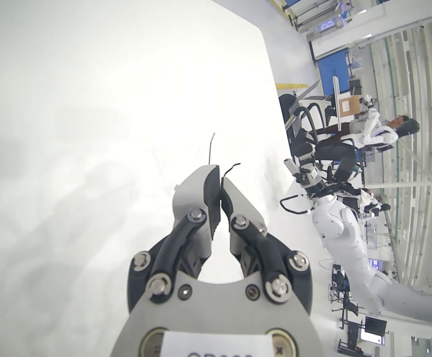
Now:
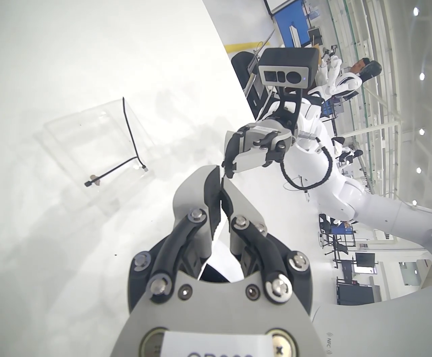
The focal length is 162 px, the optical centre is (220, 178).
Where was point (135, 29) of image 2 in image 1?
[219, 76]
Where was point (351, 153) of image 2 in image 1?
[378, 206]
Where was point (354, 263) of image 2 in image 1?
[362, 327]
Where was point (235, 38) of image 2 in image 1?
[278, 78]
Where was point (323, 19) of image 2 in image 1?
[365, 70]
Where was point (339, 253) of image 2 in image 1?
[347, 312]
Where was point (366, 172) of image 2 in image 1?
[391, 229]
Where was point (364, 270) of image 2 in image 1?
[371, 338]
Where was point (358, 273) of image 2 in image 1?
[364, 340]
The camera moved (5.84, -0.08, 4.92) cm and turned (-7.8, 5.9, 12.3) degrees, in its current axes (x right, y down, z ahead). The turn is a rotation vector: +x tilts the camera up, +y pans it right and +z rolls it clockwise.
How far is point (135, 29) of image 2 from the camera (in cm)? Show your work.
Same point in image 1: (219, 76)
Lens distortion: too large to triangulate
Estimated depth ≈ 26.5 cm
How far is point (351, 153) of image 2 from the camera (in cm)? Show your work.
Same point in image 1: (378, 206)
Lens distortion: too large to triangulate
Estimated depth ≈ 418.2 cm
